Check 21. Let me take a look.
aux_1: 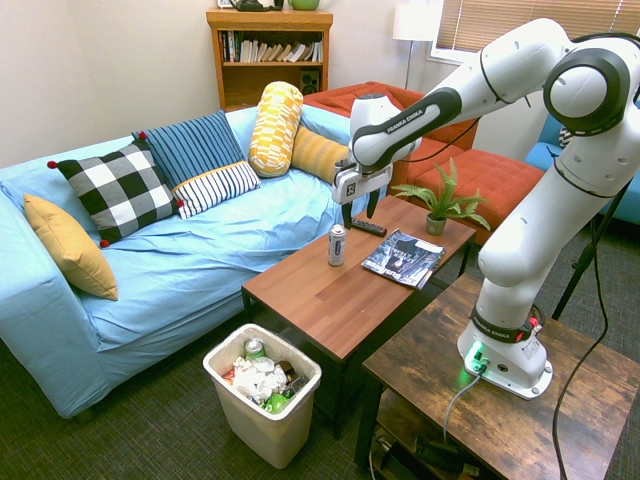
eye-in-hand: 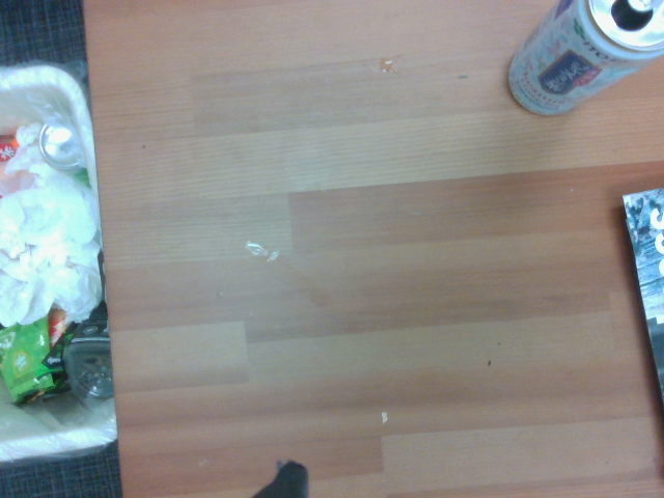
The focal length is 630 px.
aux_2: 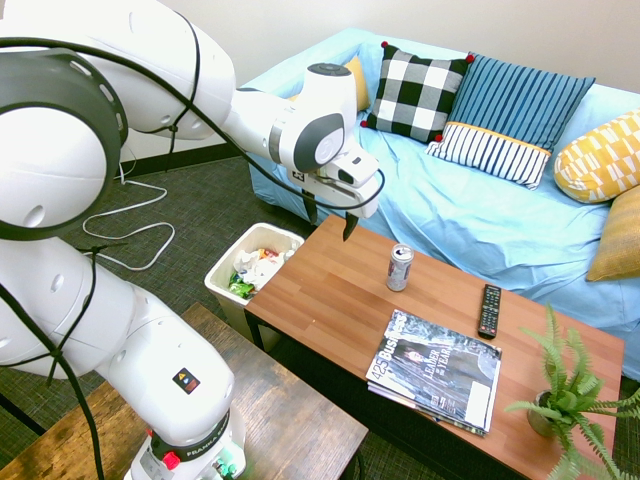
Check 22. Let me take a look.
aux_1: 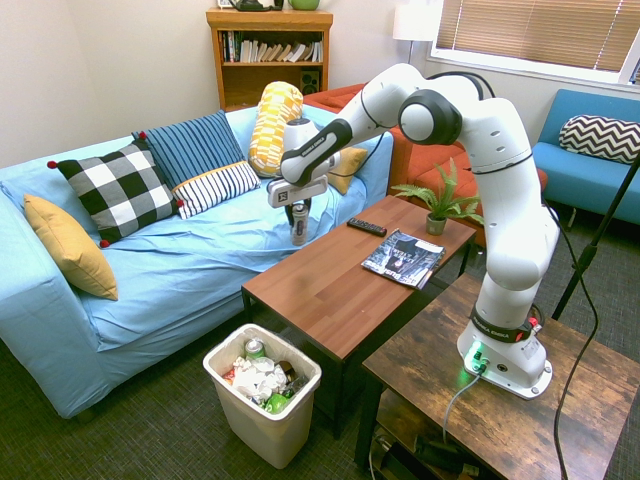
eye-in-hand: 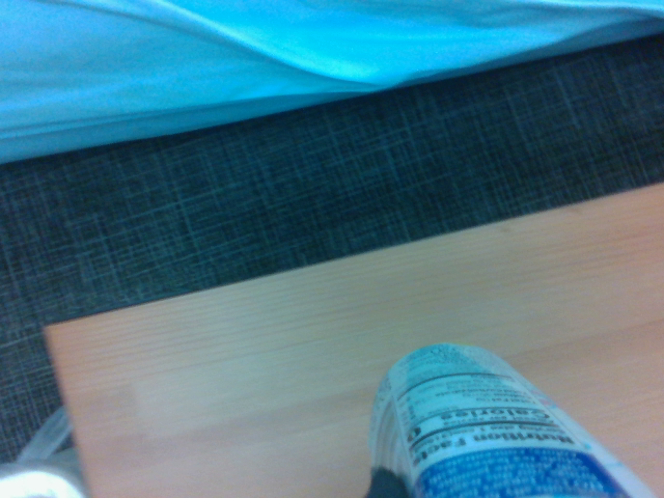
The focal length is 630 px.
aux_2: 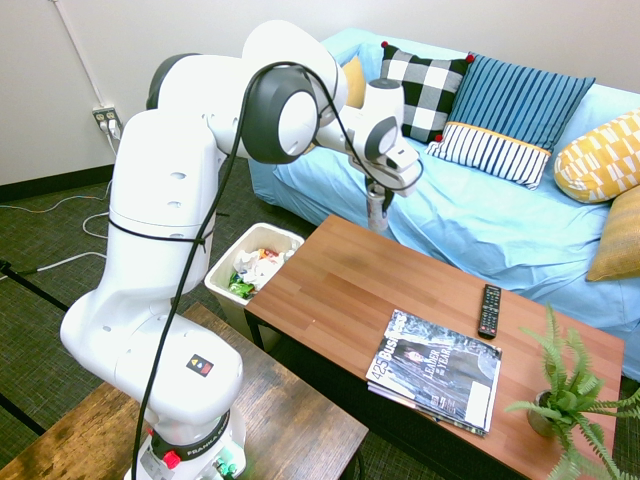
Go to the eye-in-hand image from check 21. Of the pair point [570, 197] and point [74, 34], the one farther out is point [74, 34].
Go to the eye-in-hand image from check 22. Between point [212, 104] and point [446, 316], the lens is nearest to point [446, 316].
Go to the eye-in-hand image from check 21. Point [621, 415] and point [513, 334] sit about 9cm from each other.
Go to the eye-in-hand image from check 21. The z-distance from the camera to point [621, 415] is 43cm.
